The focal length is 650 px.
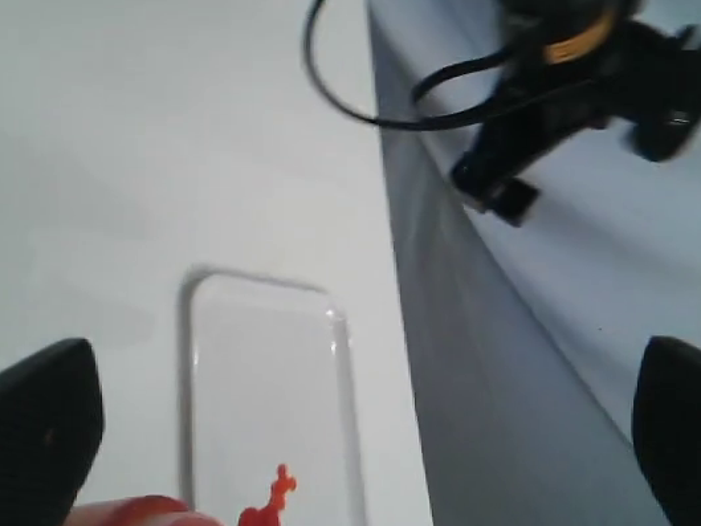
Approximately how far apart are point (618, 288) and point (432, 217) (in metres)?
0.403

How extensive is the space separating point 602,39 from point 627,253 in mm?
844

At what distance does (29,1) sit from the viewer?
481mm

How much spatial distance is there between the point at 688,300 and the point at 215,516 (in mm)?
840

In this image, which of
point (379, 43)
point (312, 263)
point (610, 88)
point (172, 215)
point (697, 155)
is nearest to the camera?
point (610, 88)

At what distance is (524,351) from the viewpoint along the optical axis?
122.5cm

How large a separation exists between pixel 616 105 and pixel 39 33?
0.405 metres

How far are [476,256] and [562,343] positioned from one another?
236mm

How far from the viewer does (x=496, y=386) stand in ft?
4.139

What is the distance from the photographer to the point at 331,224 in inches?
28.01

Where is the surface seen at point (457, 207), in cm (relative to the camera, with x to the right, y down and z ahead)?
(21.7, -11.3, 131.6)

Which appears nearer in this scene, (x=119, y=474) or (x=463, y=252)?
(x=119, y=474)

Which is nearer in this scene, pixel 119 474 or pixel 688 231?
pixel 119 474

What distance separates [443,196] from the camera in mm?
1342

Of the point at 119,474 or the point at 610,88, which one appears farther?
the point at 119,474

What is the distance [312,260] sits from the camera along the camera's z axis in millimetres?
670

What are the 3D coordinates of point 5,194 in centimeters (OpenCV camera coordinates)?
(-22.7, -4.6, 43.4)

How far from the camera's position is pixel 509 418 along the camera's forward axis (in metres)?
1.244

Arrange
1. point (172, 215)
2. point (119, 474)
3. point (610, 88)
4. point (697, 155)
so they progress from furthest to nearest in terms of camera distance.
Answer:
point (697, 155), point (172, 215), point (119, 474), point (610, 88)

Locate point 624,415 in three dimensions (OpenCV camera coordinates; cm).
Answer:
(45.8, 25.4, 110.6)

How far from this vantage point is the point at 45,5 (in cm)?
49.2

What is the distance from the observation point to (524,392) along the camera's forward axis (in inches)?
48.24

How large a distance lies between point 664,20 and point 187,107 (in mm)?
813
